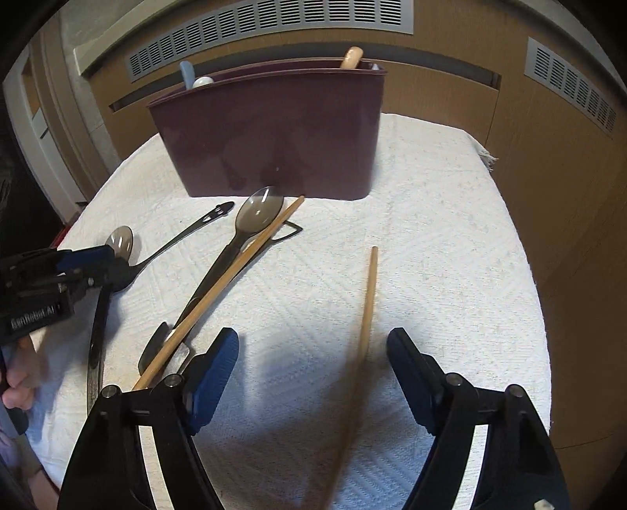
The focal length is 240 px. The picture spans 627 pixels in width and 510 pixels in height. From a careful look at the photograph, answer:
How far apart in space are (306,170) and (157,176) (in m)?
0.207

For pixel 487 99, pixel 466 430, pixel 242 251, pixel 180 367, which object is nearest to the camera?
pixel 466 430

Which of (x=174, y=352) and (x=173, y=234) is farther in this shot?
(x=173, y=234)

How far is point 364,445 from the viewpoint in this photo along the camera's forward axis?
0.082m

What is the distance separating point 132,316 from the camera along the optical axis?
0.132 metres

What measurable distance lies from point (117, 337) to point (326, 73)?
212 millimetres

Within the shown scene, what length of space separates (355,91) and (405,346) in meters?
0.130

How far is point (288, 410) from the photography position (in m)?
0.095

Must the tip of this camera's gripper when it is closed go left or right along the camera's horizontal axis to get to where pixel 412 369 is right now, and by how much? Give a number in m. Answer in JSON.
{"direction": "right", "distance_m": 0.034}

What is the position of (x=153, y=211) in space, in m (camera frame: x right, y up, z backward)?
(-0.159, 0.054, -0.198)

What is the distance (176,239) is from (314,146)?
12.5 cm

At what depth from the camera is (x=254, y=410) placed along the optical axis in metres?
0.095

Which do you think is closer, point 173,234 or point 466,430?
point 466,430

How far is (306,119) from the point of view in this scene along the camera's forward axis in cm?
12.6

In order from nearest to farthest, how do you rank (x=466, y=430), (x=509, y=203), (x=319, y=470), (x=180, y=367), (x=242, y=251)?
(x=466, y=430) → (x=319, y=470) → (x=180, y=367) → (x=242, y=251) → (x=509, y=203)

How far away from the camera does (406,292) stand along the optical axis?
126mm

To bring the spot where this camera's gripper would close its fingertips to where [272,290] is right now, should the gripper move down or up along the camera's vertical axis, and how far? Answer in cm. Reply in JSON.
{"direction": "up", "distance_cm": 2.3}

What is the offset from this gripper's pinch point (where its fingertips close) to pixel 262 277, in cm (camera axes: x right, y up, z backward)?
(-3.1, 3.0, -1.0)

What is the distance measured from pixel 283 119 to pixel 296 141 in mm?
17

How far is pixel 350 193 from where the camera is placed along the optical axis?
0.170 metres

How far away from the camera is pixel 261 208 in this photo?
163 mm

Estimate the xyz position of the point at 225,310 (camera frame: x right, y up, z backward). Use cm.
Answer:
(-4.9, -2.5, -12.8)

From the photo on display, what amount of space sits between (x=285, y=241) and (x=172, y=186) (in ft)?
0.534

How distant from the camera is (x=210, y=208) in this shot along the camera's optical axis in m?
0.184

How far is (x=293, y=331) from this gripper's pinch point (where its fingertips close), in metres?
0.016

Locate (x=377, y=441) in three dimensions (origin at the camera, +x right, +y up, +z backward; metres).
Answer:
(0.028, -0.076, -0.082)

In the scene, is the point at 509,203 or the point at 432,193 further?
the point at 509,203
